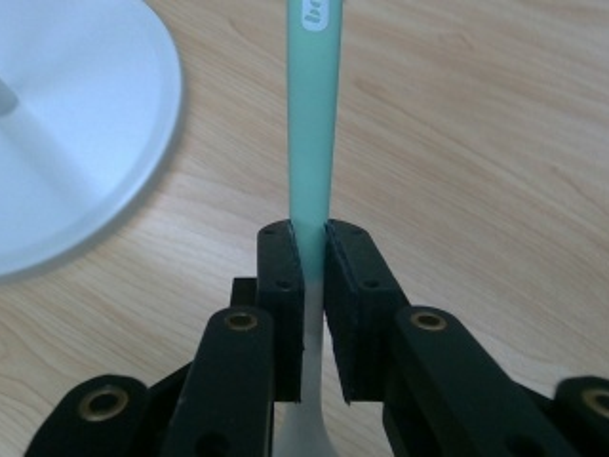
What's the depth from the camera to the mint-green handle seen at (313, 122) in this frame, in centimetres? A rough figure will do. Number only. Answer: 9
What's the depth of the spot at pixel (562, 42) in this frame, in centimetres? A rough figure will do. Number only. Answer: 26
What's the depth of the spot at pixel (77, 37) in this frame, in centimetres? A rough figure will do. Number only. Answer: 24
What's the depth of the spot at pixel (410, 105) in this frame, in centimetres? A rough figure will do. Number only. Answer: 24
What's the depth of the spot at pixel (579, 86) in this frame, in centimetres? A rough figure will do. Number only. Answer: 25
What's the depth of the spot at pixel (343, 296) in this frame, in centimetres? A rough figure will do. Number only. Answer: 8
